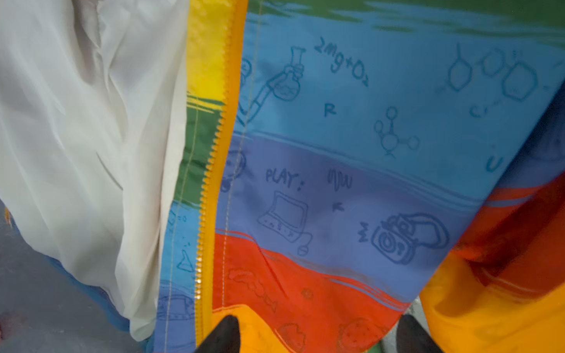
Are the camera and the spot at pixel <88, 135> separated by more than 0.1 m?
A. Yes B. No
A.
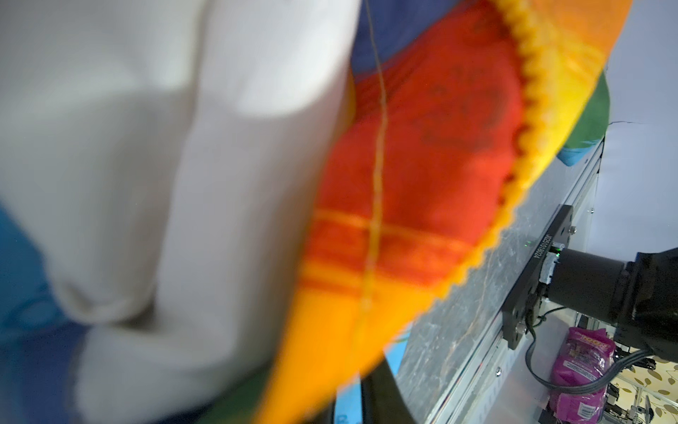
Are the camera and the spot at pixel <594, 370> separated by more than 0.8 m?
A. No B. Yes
A.
